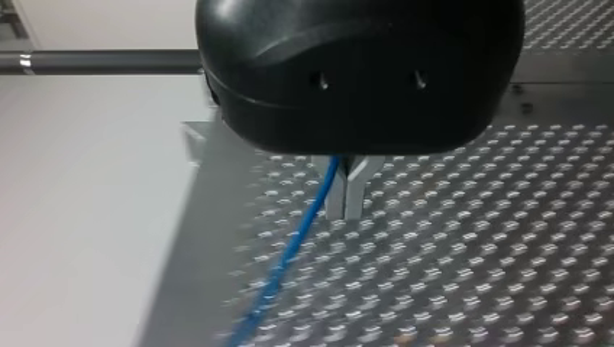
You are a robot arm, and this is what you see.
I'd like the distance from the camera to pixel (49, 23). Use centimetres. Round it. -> 160 centimetres
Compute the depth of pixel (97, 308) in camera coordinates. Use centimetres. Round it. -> 29 centimetres
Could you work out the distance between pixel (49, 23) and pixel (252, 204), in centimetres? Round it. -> 168 centimetres
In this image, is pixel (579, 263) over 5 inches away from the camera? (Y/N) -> Y
